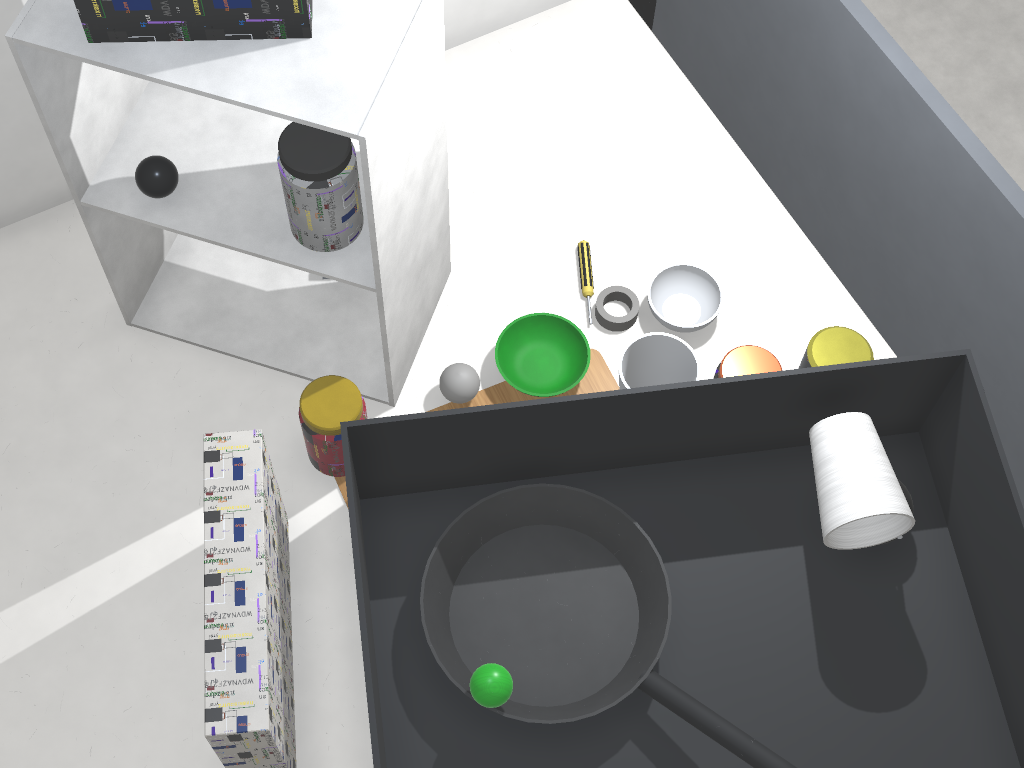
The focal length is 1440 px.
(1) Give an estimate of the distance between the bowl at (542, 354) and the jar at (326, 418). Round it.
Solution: Straight line: 0.3m.
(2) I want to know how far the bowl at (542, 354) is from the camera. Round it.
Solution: It's 1.6m away.
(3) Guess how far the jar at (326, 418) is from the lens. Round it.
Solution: I'd estimate 1.4m.
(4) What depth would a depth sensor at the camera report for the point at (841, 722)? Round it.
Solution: Close to 1.4m.
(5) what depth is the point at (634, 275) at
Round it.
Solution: It's about 1.6m away.
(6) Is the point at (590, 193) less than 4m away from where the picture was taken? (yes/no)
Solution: yes
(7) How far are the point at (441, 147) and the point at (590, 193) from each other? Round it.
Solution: Just about 0.3m.
